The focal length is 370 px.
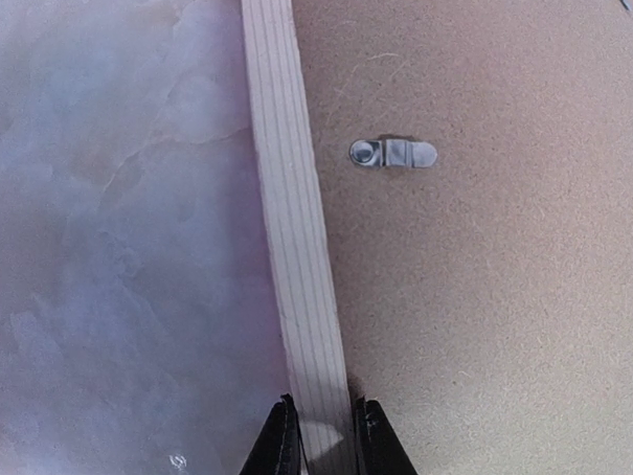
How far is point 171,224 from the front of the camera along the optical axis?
0.332 feet

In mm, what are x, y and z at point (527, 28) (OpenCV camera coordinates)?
(89, -88, 121)

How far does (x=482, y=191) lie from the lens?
11.4cm

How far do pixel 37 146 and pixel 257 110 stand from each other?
0.247ft

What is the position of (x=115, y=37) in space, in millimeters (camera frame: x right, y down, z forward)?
(-68, -68, 100)

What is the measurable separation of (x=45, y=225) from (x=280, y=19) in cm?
10.0

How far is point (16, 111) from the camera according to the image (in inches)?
3.67

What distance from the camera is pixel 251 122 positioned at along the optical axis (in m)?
0.106

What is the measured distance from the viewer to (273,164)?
0.104m

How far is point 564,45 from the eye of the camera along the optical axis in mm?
124

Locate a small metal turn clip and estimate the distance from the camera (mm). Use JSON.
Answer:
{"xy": [392, 153], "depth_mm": 109}

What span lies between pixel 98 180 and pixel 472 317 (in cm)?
12.5

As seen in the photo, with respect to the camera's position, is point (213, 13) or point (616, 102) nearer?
point (213, 13)

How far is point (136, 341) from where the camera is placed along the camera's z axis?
98mm

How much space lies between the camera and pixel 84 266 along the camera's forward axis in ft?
0.316

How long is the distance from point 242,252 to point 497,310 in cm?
8.5

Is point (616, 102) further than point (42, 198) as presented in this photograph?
Yes
